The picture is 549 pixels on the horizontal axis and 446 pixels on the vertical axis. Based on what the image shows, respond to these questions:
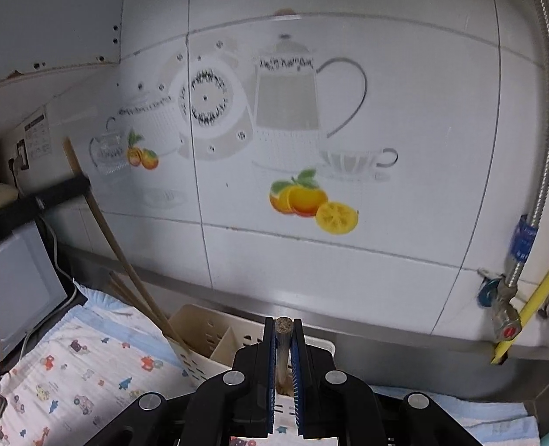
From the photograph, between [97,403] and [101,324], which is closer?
[97,403]

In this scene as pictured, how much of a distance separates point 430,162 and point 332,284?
0.186 m

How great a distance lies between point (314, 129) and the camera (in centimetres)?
25.3

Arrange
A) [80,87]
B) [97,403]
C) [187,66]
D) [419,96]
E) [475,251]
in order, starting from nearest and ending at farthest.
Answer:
[419,96]
[475,251]
[187,66]
[97,403]
[80,87]

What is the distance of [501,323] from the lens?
186mm

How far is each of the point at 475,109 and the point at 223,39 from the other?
262mm

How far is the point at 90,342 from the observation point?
0.401 metres

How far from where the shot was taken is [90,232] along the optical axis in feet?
1.551

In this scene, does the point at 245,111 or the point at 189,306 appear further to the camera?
the point at 189,306

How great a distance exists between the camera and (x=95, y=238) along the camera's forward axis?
0.474m

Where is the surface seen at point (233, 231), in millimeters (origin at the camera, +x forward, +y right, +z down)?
(340, -52, 10)

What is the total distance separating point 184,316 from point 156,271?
158 mm

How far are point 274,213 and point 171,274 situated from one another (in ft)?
0.749

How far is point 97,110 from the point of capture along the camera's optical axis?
33.4cm

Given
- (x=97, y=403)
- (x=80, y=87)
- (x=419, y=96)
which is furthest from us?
(x=80, y=87)

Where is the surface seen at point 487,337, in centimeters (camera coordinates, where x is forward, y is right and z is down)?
(26.3, 30.0, 14.7)

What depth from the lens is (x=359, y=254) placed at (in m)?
0.291

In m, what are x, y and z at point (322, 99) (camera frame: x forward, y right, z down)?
(0.238, 0.045, -0.121)

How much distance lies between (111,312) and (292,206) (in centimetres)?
46.3

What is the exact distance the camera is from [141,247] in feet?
1.394

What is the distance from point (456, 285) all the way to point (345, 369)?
0.659 ft

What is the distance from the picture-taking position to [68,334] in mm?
408

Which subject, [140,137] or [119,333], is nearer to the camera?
[140,137]
